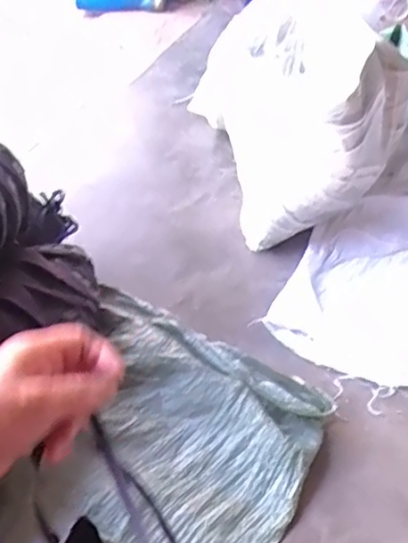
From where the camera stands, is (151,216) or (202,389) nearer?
(202,389)

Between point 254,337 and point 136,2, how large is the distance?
174.6 cm

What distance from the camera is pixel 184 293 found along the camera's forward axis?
114.6 cm

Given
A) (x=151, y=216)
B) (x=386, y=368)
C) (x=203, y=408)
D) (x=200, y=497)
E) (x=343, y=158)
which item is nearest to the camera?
(x=200, y=497)

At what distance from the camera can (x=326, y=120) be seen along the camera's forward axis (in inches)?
45.88

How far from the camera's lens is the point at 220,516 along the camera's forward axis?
812mm

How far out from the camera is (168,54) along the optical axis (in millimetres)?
1952

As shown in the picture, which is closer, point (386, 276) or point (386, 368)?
point (386, 368)

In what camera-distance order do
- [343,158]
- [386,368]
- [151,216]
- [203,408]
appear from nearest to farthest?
1. [203,408]
2. [386,368]
3. [343,158]
4. [151,216]

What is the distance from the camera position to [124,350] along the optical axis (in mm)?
996

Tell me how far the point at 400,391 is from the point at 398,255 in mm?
378

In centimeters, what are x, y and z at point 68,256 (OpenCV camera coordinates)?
(-21.8, -2.3, 99.4)

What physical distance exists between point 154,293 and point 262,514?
466 millimetres

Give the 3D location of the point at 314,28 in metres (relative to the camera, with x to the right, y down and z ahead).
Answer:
(0.221, -0.484, 1.228)

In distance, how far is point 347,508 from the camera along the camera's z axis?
0.831 meters

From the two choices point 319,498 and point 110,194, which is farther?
point 110,194

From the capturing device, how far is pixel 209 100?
5.301ft

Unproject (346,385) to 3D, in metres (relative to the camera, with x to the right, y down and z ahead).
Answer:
(0.234, 0.189, 1.002)

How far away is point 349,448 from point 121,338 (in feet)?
1.303

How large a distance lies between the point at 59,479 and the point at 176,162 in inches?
36.18

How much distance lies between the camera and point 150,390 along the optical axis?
95.5cm

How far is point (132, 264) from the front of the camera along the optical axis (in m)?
1.195

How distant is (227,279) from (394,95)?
510mm
